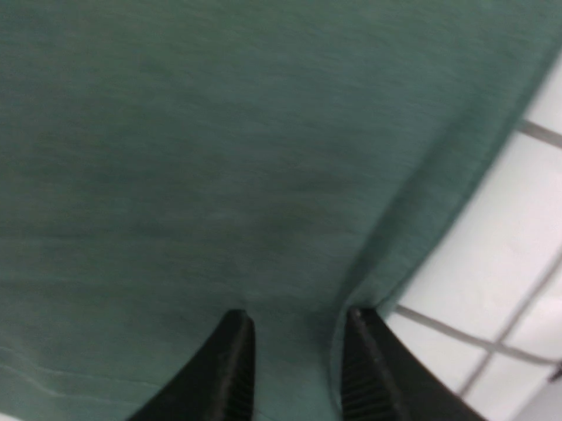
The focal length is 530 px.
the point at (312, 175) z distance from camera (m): 0.103
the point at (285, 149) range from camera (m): 0.101
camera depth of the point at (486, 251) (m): 0.102
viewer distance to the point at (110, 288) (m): 0.117
